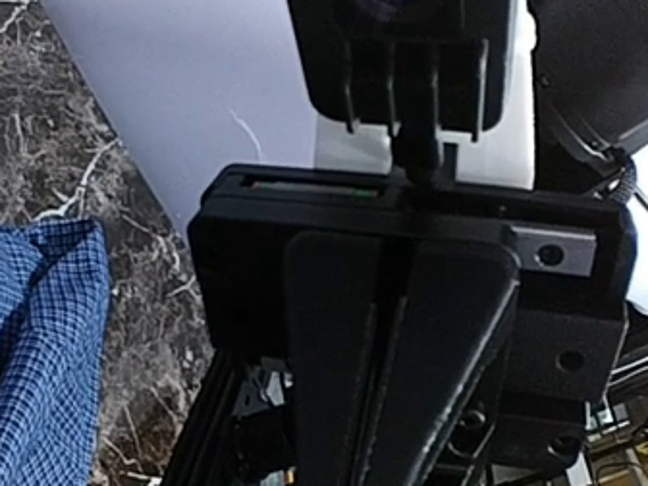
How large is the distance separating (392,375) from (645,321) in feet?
1.327

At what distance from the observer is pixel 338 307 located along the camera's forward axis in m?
0.122

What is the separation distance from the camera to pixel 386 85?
130 millimetres

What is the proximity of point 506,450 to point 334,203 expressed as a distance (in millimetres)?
77

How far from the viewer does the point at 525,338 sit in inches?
6.16

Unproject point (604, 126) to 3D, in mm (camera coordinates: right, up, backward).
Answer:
(88, 37, -193)

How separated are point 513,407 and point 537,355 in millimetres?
14

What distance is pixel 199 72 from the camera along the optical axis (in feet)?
2.212

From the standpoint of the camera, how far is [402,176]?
0.507 feet

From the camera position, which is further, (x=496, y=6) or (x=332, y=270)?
(x=332, y=270)

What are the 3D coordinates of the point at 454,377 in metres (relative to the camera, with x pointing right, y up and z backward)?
(0.023, -0.023, -0.112)

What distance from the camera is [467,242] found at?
0.130m

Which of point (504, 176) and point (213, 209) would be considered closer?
point (213, 209)

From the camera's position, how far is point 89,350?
404 mm

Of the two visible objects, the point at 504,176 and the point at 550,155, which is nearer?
the point at 504,176

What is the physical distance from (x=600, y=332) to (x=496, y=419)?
34mm

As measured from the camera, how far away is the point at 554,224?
14.5cm

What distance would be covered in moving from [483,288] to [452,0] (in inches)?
2.07

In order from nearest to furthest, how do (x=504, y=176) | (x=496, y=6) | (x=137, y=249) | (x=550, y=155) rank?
(x=496, y=6)
(x=504, y=176)
(x=550, y=155)
(x=137, y=249)

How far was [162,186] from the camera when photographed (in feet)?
2.368

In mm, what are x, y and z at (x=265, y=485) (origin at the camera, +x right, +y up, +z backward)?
(-58, -243, -635)

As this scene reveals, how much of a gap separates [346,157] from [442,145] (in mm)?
34

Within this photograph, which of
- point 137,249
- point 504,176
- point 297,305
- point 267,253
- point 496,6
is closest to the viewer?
point 496,6
